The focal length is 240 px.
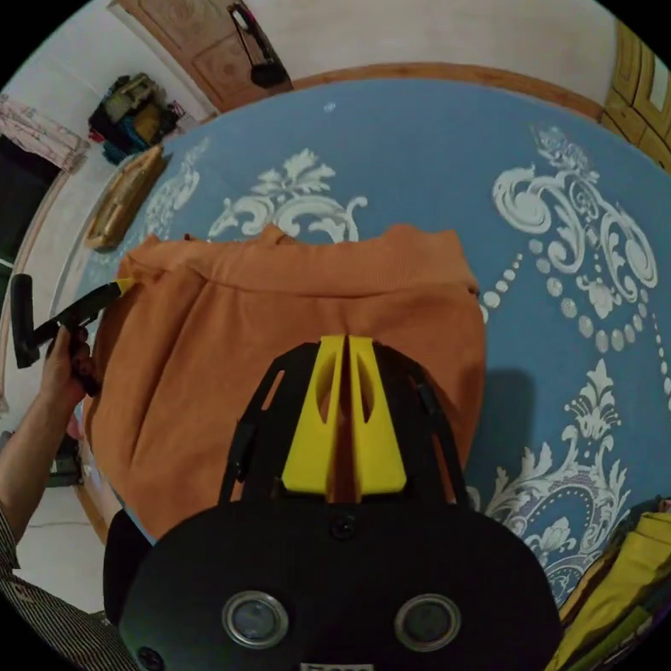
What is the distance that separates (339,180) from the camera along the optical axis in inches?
11.35

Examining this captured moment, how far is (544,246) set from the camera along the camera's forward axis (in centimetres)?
18.5

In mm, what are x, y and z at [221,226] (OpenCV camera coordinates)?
(-190, -182, 347)

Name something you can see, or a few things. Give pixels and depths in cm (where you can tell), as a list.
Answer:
- bedspread (444, 151): 24.9 cm
- orange long sleeve (274, 329)
- door (188, 14)

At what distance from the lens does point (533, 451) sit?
0.149 metres

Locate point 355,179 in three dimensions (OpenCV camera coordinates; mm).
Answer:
(25, -209, 280)

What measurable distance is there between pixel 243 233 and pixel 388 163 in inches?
9.01

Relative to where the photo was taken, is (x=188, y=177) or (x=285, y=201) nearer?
(x=285, y=201)

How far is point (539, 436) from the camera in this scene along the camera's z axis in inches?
5.93

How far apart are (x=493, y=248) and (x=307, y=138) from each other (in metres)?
0.358

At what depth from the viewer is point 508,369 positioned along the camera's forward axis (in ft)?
0.578

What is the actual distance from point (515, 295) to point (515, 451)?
0.145 meters

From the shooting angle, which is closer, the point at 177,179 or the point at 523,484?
the point at 523,484

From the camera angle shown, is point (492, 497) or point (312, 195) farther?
point (312, 195)

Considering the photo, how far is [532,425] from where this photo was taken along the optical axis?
156mm

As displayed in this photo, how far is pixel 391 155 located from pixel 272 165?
0.675 ft

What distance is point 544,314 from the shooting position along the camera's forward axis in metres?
0.174

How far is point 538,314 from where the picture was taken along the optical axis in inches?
6.92
